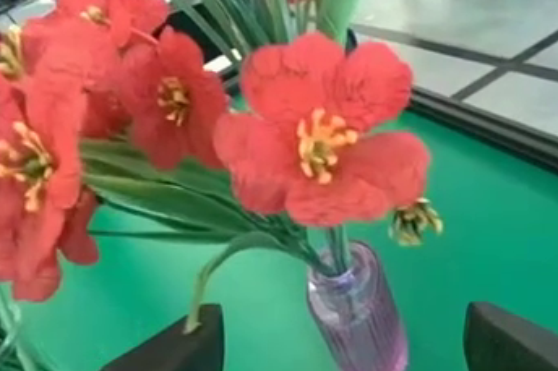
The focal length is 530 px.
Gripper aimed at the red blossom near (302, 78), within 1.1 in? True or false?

false

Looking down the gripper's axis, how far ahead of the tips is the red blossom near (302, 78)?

approx. 3.3 cm

